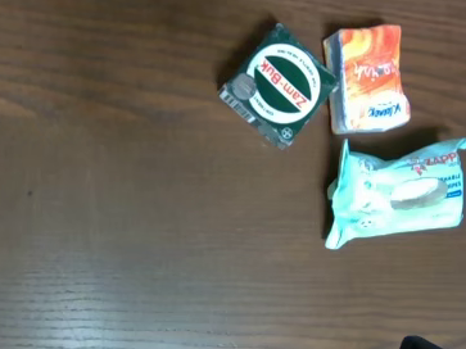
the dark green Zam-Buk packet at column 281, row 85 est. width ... 0.061 m
